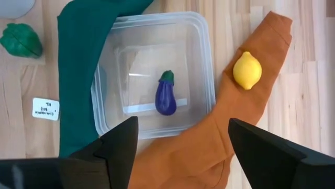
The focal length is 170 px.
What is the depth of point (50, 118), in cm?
30.0
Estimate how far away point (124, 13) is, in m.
0.23
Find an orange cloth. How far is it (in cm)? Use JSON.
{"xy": [209, 147], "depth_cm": 24.6}
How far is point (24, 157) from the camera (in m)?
0.30
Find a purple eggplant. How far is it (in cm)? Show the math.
Position in the image: (166, 97)
Endpoints: (162, 73), (166, 115)
Apparent span = √((166 - 162)² + (115 - 73)²) = 42 px
Actual span ≈ 6.9 cm
Depth = focal length · actual span / apparent span = 170 · 6.9 / 42 = 27.9 cm
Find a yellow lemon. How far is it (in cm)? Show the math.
Position in the image: (247, 71)
Endpoints: (236, 82), (257, 59)
Apparent span = √((257 - 236)² + (82 - 59)²) = 31 px
Actual span ≈ 4.8 cm
Depth = focal length · actual span / apparent span = 170 · 4.8 / 31 = 26.3 cm
